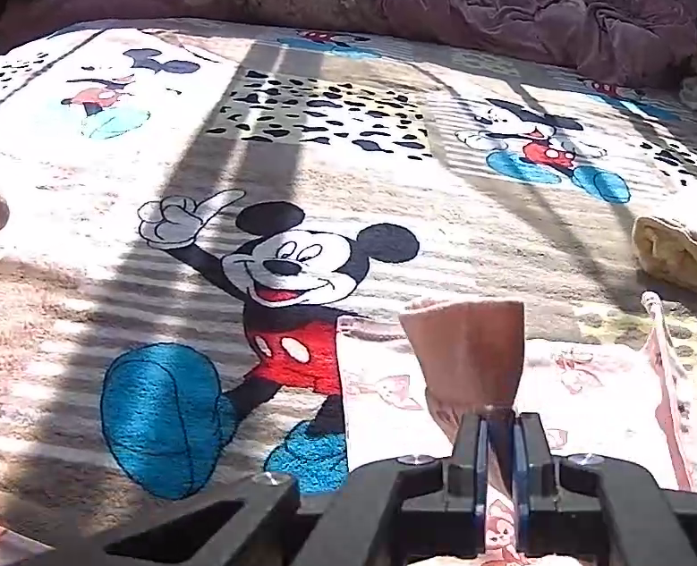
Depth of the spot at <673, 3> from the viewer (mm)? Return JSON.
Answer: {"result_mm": 1308}
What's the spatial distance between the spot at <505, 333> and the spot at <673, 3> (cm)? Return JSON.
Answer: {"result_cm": 149.4}
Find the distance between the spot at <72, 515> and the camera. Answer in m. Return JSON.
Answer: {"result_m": 0.295}
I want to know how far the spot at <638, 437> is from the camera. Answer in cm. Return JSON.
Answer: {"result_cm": 38.5}
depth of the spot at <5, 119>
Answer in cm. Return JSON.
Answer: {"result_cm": 71.7}
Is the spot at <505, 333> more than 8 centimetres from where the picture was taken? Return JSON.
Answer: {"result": true}
